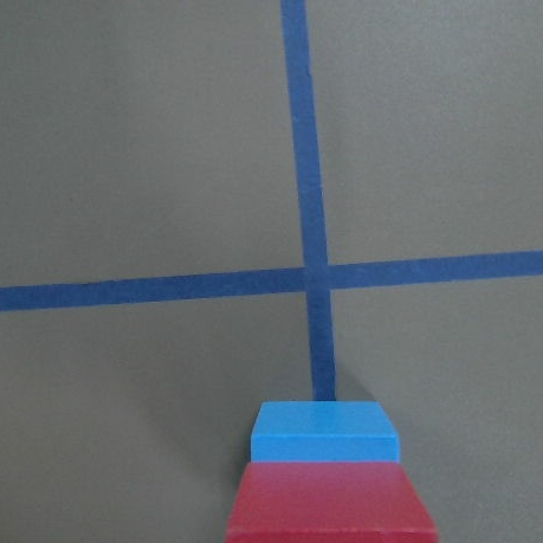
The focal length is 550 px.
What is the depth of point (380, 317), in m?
0.225
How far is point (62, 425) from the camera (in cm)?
22.8
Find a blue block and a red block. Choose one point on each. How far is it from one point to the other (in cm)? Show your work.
Blue block: at (292, 431), depth ≈ 18.1 cm
Red block: at (301, 515), depth ≈ 14.3 cm
Gap across the image ≈ 1.2 cm
Depth gap = 18.1 - 14.3 = 3.8 cm
Distance = √(gap across the image² + depth gap²) = √(1.2² + 3.8²) = 4.0 cm
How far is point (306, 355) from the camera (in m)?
0.225
